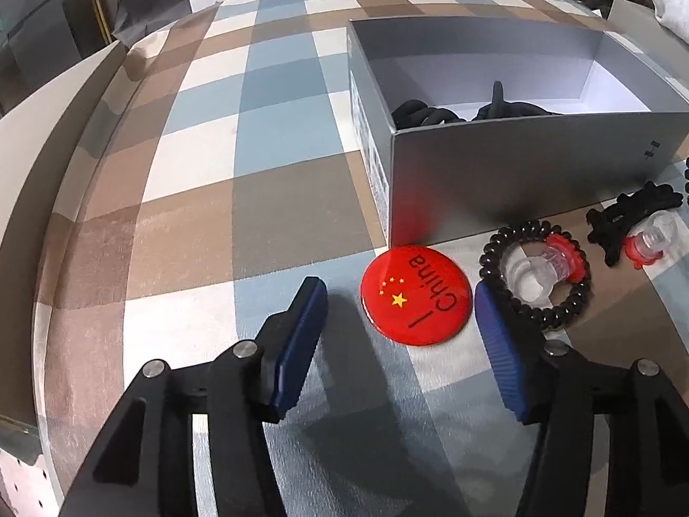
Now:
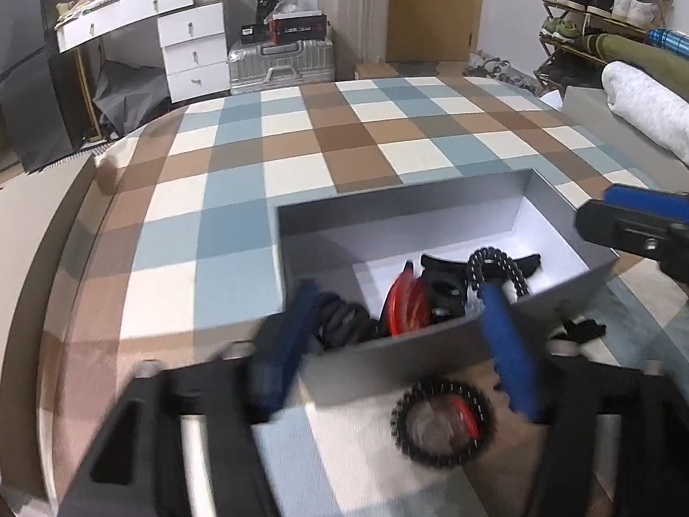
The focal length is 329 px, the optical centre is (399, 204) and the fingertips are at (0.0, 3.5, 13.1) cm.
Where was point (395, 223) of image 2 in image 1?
[469, 62]
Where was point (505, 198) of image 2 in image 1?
[576, 58]
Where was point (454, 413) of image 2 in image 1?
[553, 252]
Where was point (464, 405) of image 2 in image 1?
[563, 243]
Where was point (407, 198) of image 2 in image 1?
[480, 32]
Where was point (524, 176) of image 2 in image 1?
[594, 37]
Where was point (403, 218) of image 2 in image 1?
[476, 57]
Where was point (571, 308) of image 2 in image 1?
[655, 162]
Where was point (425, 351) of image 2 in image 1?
[519, 166]
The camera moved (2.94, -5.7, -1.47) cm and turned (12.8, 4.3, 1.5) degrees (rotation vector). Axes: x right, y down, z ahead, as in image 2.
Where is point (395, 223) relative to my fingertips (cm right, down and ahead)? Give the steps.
In image 1: (469, 62)
Lens distortion: too large to triangulate
Depth by eye ≈ 21.4 cm
Right of the camera = (x - centre x) · depth / focal length = (395 - 399) · 21.4 / 329 = -0.3 cm
Down from the camera = (y - centre y) · depth / focal length = (223 - 204) · 21.4 / 329 = 1.2 cm
From the fingertips = (right, down, depth) - fingertips = (-0.3, 1.2, 21.4) - (0.0, 3.5, 13.1) = (-0.3, -2.3, 8.3) cm
Between the fingers? no
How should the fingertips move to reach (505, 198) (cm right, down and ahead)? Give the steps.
In image 1: (576, 58)
Lens distortion: too large to triangulate
Depth by eye ≈ 23.6 cm
Right of the camera ≈ 7.9 cm
Down from the camera ≈ -0.4 cm
From the fingertips = (right, down, depth) - fingertips = (7.9, -0.4, 23.6) - (0.0, 3.5, 13.1) = (7.9, -3.9, 10.5) cm
Between the fingers? no
